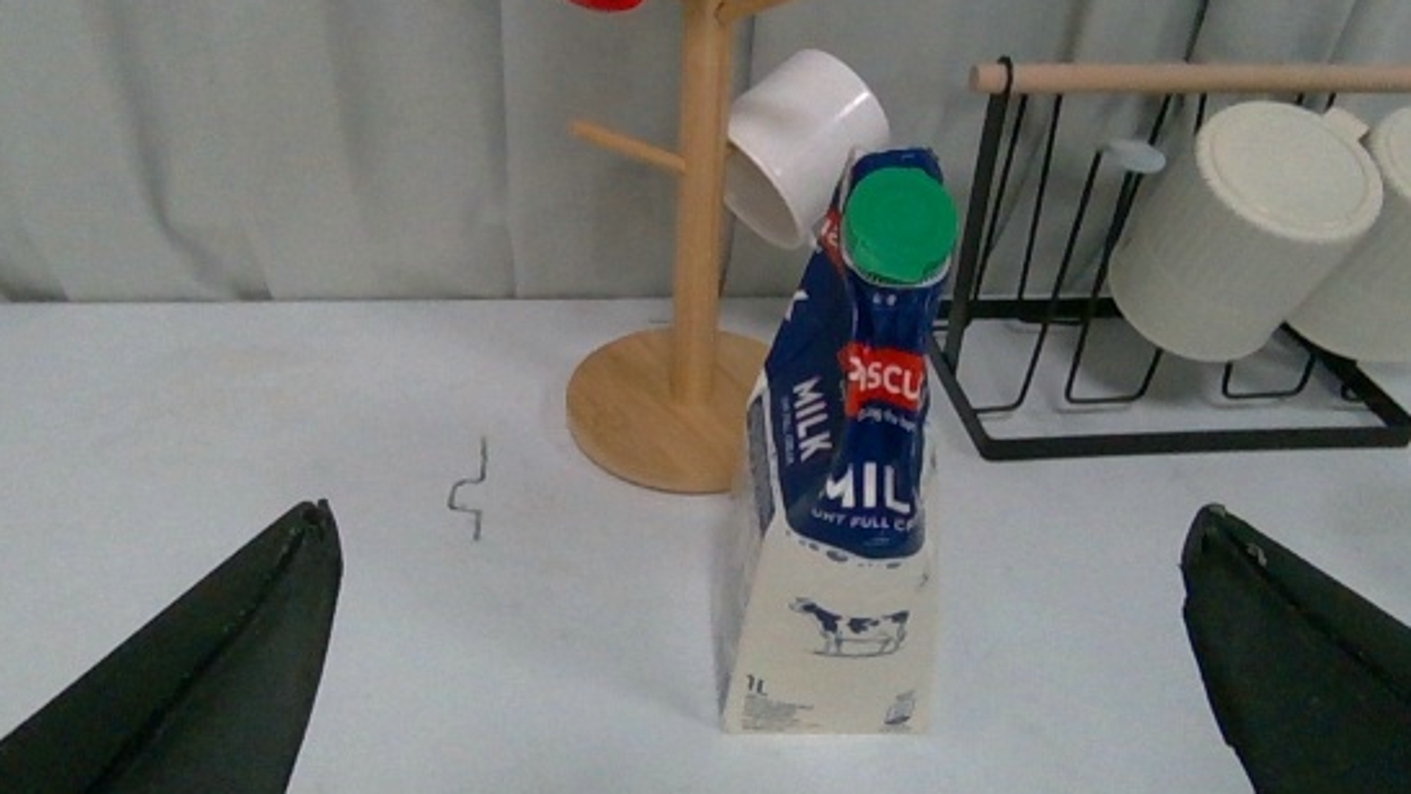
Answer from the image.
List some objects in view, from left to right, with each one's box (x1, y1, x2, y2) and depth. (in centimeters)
1. milk carton: [716, 150, 956, 732], 30.9 cm
2. white cup: [724, 49, 889, 248], 45.0 cm
3. white cup: [1109, 101, 1383, 362], 41.1 cm

